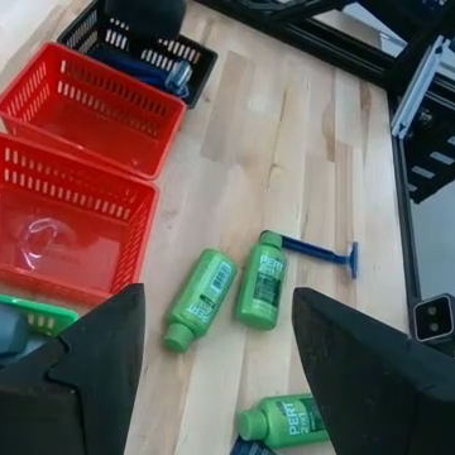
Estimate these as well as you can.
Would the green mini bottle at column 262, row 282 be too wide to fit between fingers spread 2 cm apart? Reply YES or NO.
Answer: YES
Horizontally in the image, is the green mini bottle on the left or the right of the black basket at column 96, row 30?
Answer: right
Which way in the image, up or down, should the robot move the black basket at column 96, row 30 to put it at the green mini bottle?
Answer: down
